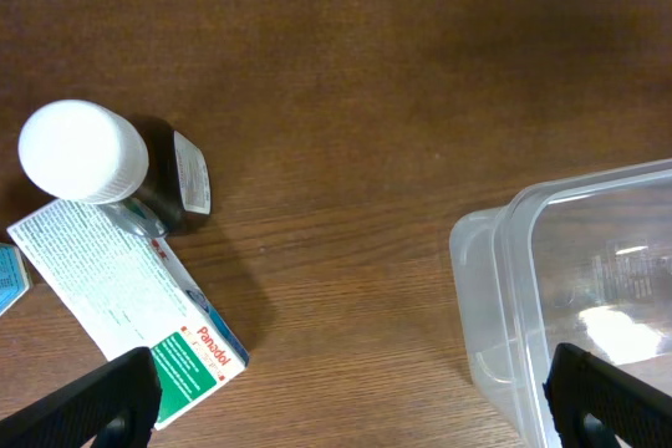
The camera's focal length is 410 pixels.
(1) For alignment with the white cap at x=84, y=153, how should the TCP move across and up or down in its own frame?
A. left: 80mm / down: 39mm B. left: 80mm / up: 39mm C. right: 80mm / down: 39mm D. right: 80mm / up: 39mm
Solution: B.
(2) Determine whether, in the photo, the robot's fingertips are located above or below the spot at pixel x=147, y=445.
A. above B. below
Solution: A.
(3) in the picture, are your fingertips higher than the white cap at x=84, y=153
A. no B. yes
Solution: A.
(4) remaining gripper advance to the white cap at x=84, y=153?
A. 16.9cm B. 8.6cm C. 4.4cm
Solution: C.
